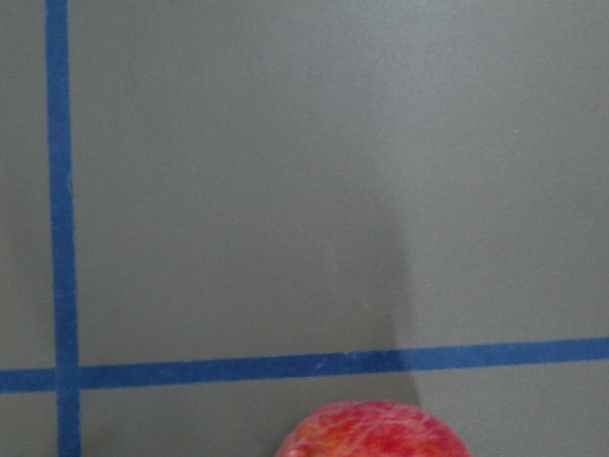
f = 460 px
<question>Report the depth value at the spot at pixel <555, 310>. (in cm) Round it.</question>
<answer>Its depth is about 20cm.</answer>
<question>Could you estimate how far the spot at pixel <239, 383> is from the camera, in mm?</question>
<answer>Somewhere near 199mm.</answer>
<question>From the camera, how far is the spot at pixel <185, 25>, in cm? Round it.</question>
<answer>Maybe 21cm.</answer>
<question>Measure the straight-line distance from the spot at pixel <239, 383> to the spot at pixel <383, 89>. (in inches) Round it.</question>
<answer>My estimate is 6in.</answer>
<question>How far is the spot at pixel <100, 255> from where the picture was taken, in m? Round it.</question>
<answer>Its depth is about 0.20m.</answer>
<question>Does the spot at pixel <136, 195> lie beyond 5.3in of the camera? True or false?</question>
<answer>True.</answer>
